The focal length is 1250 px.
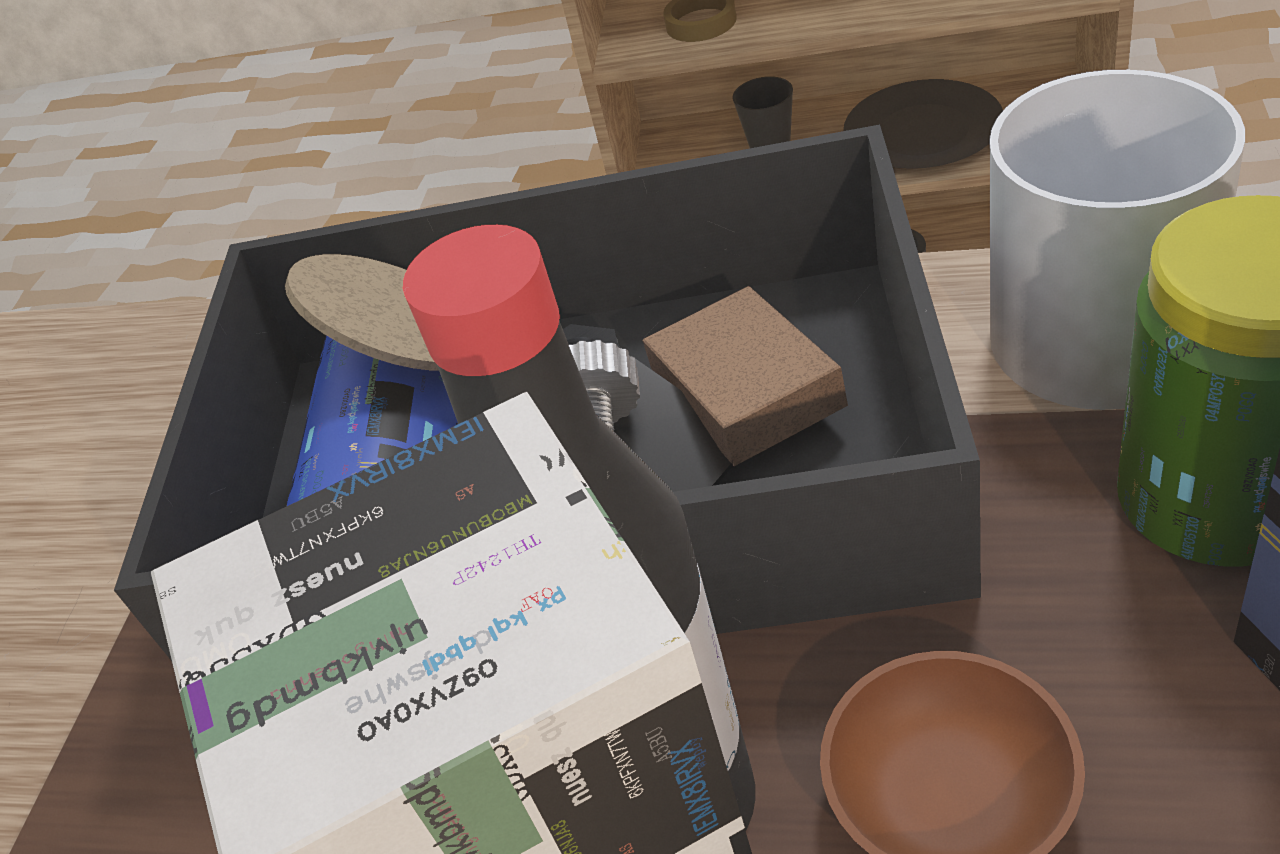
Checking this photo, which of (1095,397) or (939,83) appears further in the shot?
(939,83)

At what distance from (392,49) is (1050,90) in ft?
8.67

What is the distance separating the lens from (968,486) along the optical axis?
0.41m

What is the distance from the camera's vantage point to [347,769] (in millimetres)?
184

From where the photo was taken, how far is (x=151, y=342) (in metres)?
0.67

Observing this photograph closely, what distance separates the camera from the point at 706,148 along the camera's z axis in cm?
192.4

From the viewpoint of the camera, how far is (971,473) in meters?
0.41

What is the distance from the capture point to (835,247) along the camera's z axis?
584 millimetres

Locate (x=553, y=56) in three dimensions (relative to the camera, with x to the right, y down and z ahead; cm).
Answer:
(-18.9, -81.1, 274.8)

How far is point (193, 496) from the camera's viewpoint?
19.51 inches

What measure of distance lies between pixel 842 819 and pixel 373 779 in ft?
0.78

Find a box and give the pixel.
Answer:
[747,373]

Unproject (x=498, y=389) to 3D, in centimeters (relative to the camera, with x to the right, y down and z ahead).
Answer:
(-3.0, -0.8, 27.0)

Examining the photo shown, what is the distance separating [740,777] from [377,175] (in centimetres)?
231.1

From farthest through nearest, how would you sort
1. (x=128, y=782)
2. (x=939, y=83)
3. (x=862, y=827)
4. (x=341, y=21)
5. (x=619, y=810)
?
(x=341, y=21) > (x=939, y=83) > (x=128, y=782) > (x=862, y=827) > (x=619, y=810)

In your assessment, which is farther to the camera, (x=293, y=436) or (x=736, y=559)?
(x=293, y=436)

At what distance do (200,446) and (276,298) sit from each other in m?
0.11

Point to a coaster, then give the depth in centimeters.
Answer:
[359,307], 50.5 centimeters

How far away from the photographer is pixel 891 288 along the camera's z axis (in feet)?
1.78
